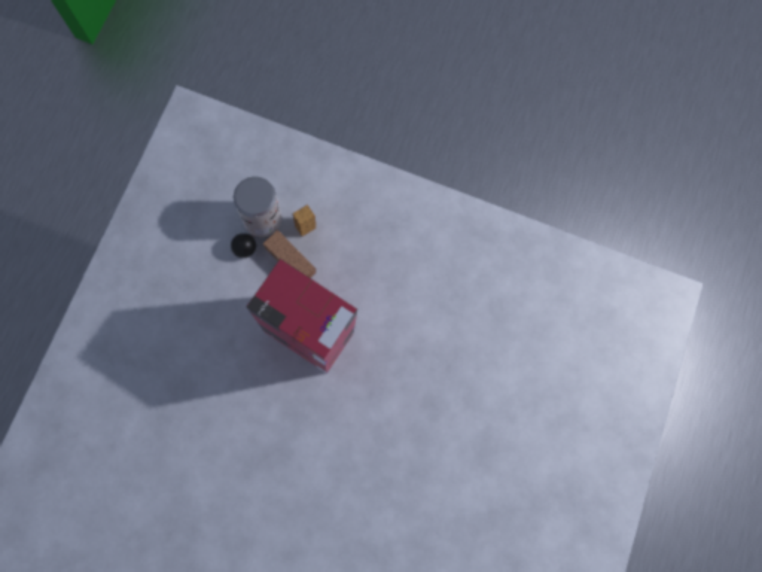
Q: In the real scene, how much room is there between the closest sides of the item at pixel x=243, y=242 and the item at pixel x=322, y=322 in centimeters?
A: 9cm.
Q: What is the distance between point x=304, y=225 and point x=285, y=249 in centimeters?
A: 5cm.
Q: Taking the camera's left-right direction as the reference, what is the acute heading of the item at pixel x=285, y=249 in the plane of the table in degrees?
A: 45 degrees.
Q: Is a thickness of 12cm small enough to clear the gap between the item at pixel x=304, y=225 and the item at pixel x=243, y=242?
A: Nope.
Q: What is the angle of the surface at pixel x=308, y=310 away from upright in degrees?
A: 90 degrees.
